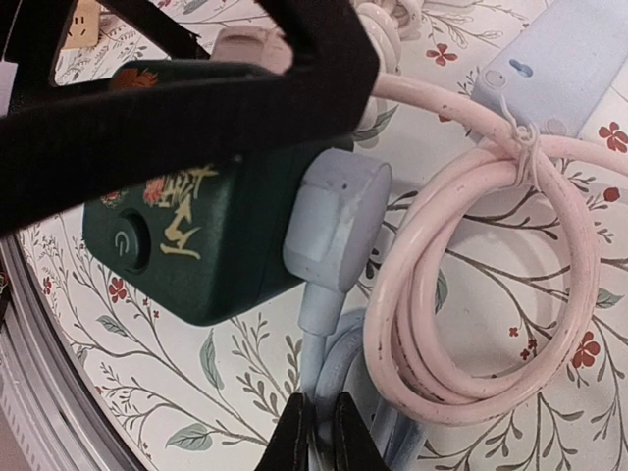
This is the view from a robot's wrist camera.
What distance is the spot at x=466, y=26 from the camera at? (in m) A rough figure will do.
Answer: 0.14
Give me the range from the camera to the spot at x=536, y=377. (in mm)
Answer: 86
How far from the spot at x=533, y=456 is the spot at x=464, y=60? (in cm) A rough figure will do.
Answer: 18
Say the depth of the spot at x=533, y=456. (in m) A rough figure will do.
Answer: 0.10
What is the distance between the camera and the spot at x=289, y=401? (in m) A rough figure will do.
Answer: 0.08
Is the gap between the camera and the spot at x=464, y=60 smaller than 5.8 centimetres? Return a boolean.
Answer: False
